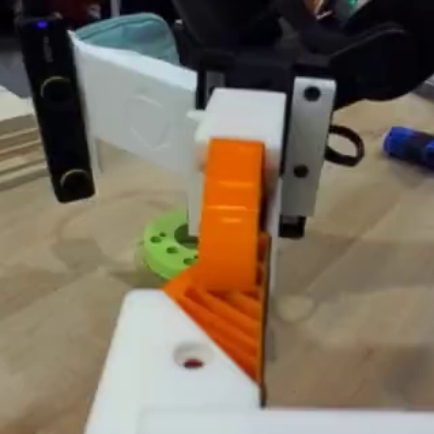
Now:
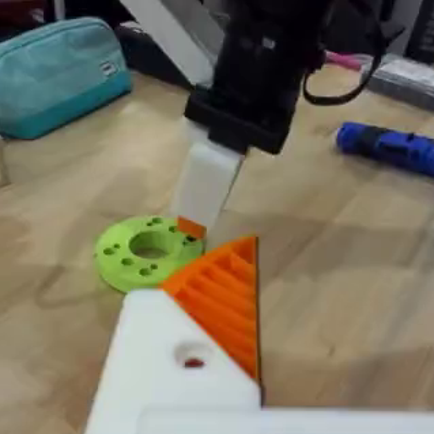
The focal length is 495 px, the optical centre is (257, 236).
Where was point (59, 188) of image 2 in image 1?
[110, 176]
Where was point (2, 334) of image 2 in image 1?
[51, 310]
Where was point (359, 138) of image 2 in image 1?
[408, 143]
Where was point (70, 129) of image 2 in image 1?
hidden
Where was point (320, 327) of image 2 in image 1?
[358, 328]
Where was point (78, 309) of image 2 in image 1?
[123, 293]
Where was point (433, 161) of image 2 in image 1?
out of view
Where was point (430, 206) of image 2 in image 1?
out of view
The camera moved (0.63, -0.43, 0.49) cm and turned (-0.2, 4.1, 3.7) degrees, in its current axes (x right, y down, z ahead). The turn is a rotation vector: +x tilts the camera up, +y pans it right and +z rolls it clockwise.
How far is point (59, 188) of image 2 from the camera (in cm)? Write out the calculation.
Match in image 1: (110, 176)
Lens distortion: small
Corrected for the turn = (110, 176) rotated by (0.2, -4.1, -3.7) degrees = (67, 184)
Shift in x = 67 - 59 = 8 px, too small to triangulate
Depth by eye ≈ 49.5 cm
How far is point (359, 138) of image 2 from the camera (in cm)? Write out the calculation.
Match in image 1: (408, 143)
Lens distortion: small
Corrected for the turn = (408, 143) rotated by (0.2, -4.1, -3.7) degrees = (364, 135)
Shift in x = 364 - 359 = 5 px, too small to triangulate
Depth by eye ≈ 62.2 cm
